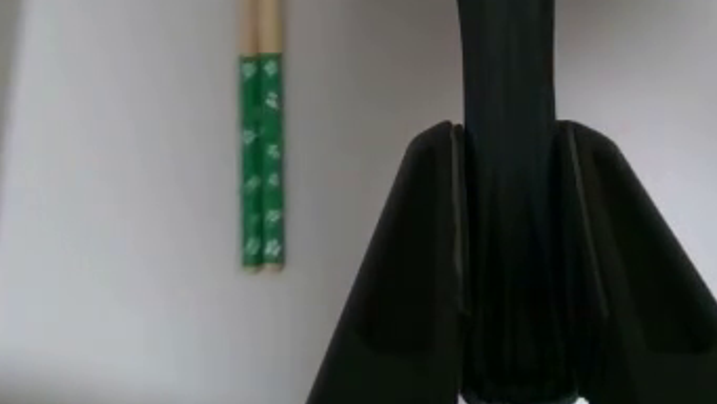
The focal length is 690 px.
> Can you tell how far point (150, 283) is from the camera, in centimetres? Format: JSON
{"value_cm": 26.0}
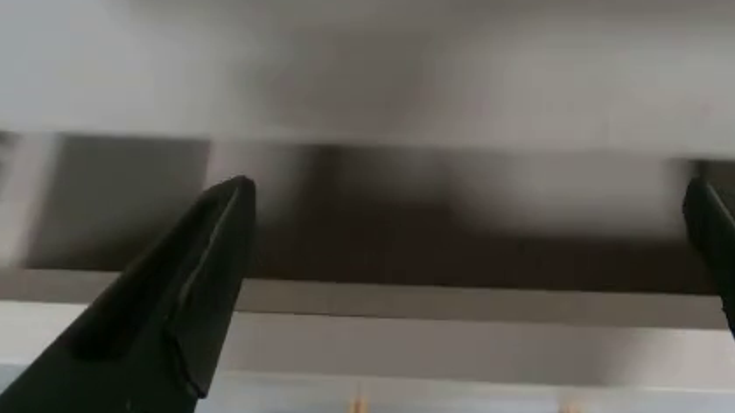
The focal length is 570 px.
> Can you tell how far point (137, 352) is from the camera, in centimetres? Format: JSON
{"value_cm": 8.2}
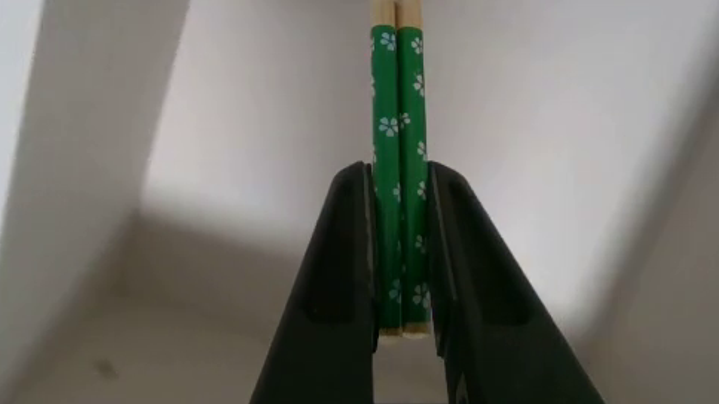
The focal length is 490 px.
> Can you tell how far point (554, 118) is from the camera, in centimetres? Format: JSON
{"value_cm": 31.2}
